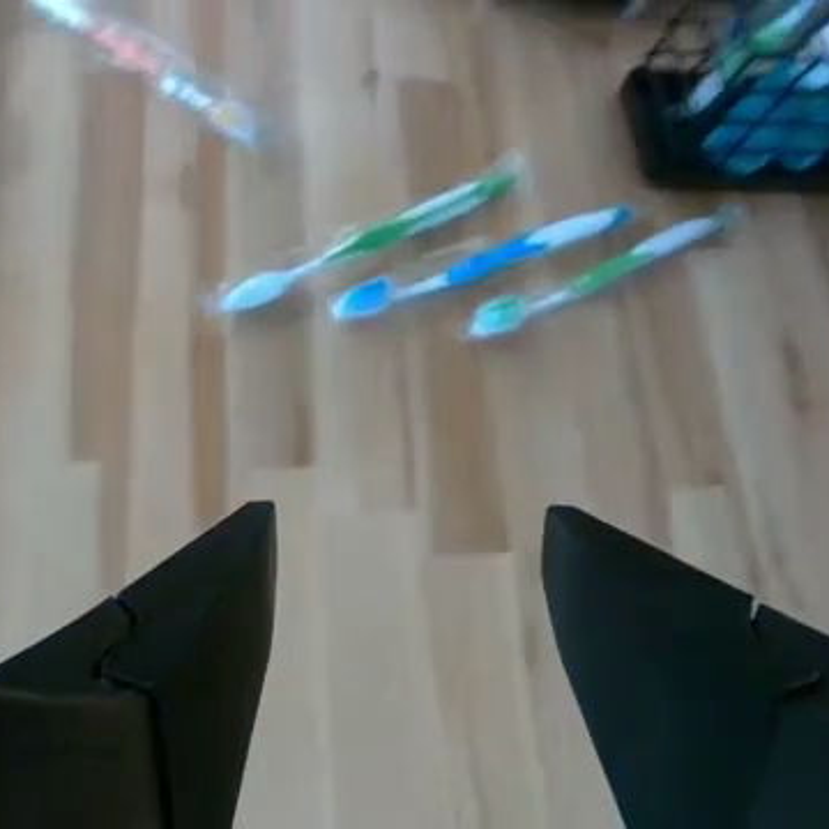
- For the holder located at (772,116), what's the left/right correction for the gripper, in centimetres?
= right by 22.0
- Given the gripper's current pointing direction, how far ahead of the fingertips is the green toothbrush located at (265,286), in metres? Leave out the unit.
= 0.267
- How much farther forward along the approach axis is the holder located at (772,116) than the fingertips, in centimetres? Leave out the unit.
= 33.7
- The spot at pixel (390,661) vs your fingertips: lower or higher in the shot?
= lower
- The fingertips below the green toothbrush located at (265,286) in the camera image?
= yes
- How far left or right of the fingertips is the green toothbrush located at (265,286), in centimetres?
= left by 5.0
